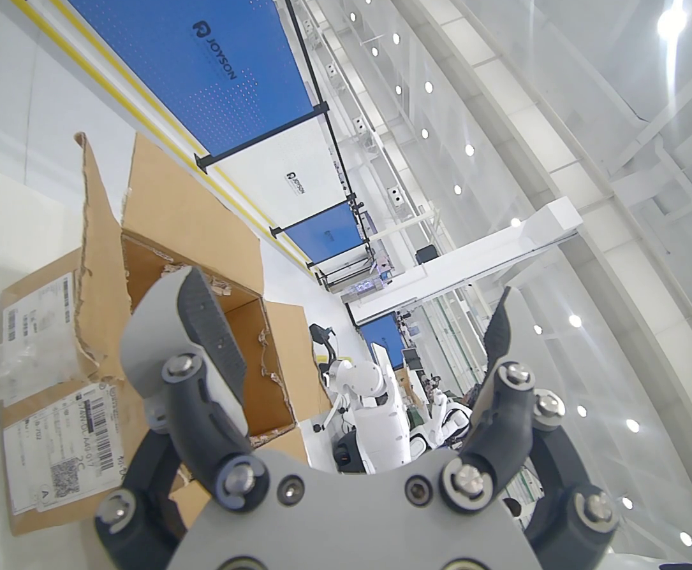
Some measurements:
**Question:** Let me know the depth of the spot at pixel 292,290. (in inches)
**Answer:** ~151 in

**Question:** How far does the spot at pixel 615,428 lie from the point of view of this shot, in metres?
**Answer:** ~5.72 m

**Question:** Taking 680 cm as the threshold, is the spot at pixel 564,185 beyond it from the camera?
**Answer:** no

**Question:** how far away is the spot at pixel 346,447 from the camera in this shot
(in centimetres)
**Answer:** ~273 cm

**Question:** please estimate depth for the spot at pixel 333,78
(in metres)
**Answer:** ~8.45 m

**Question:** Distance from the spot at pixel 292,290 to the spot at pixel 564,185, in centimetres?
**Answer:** ~516 cm

